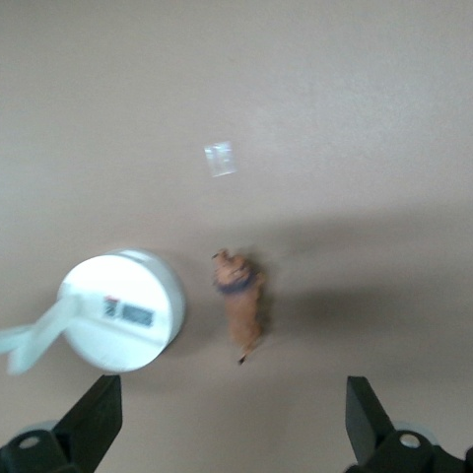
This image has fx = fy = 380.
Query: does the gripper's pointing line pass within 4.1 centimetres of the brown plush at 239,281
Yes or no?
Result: yes
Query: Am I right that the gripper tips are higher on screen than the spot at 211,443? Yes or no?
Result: Yes.
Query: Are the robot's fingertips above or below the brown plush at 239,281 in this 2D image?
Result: The robot's fingertips appear below the brown plush at 239,281 in the 2D image.
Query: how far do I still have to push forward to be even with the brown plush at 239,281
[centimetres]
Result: 14.2 centimetres more.
